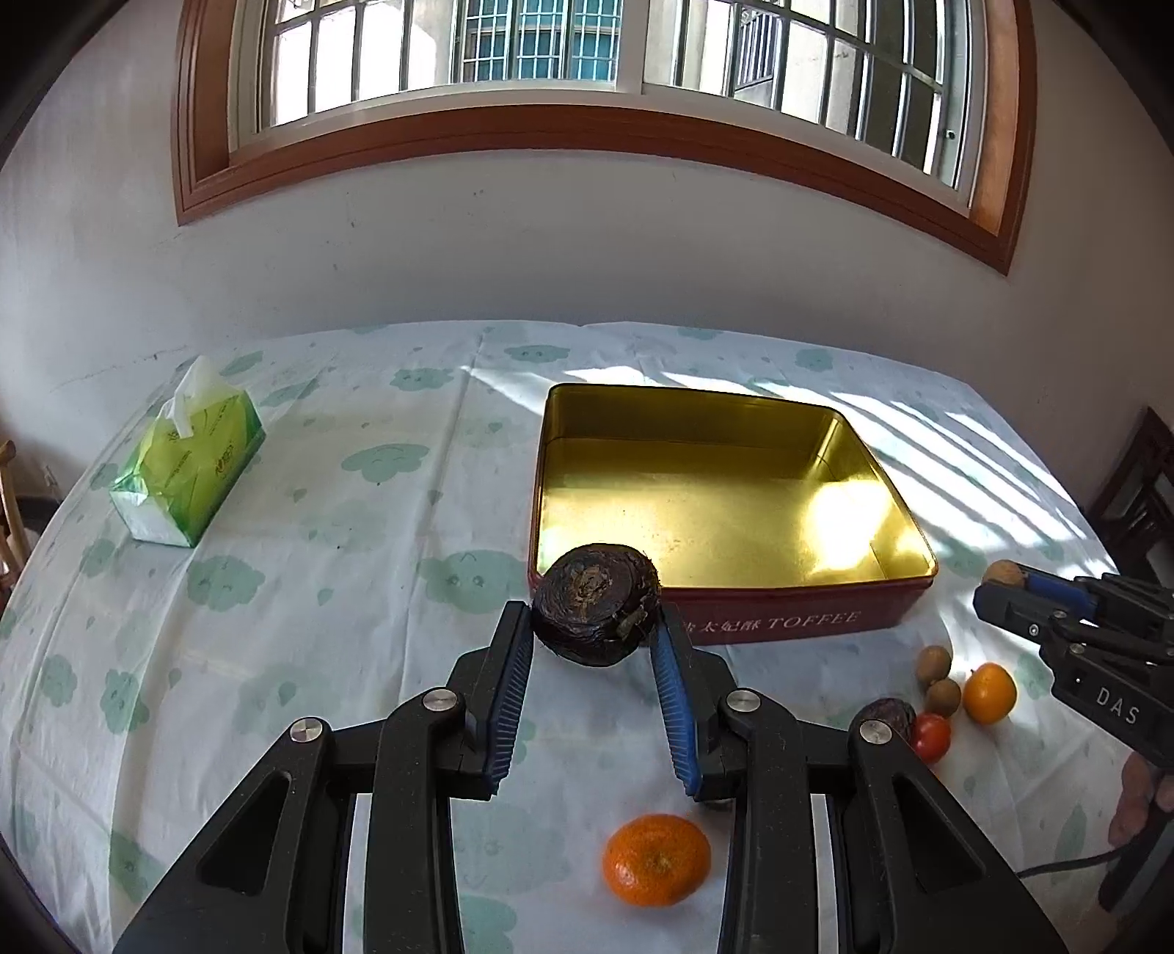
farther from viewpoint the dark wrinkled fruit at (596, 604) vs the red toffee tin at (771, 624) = red toffee tin
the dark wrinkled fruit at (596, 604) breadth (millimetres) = 34
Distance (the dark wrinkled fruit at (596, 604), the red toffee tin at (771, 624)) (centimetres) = 14
